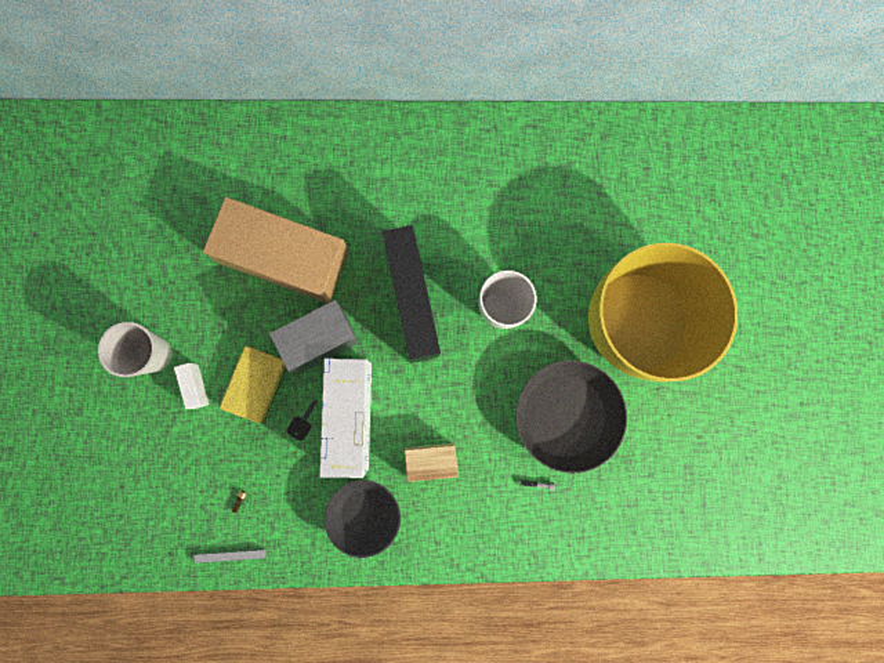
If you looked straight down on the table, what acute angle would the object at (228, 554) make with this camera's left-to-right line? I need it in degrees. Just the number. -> 3
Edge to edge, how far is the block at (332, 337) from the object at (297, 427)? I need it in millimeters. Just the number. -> 41
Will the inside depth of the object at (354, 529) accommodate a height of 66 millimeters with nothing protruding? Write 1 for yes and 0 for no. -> 0
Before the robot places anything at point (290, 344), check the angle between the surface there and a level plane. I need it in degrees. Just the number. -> 0
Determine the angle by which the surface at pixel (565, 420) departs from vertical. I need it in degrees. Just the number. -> 90
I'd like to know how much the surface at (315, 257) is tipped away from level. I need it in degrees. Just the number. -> 0
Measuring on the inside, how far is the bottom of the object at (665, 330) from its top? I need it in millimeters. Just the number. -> 110
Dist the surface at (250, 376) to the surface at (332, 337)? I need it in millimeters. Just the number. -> 134
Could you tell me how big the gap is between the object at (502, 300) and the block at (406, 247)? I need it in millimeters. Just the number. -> 63
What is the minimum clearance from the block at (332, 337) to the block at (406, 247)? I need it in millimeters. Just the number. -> 61
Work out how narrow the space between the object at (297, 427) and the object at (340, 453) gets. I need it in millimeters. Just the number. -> 22
